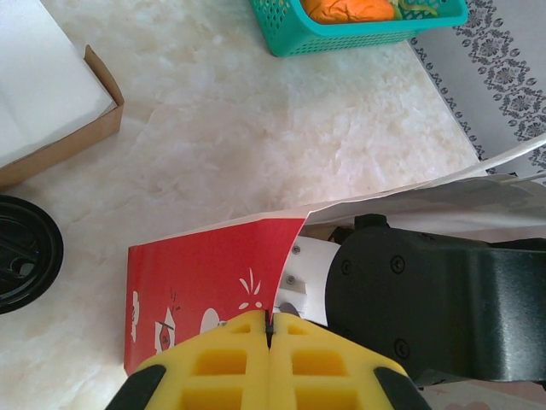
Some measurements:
please estimate depth for the surface at (x=492, y=283)
1. 2.5 in 2. 3.8 in 3. 5.8 in
2. 3.8 in

Distance from camera: which is greater, the surface at (x=275, y=366) or the surface at (x=420, y=301)?
1. the surface at (x=420, y=301) 2. the surface at (x=275, y=366)
1. the surface at (x=420, y=301)

closer one? the surface at (x=305, y=49) / the surface at (x=234, y=306)
1. the surface at (x=305, y=49) 2. the surface at (x=234, y=306)
2. the surface at (x=234, y=306)

Which one is closer to the lens, the surface at (x=99, y=158) or the surface at (x=407, y=360), in this image?
1. the surface at (x=407, y=360) 2. the surface at (x=99, y=158)
1. the surface at (x=407, y=360)

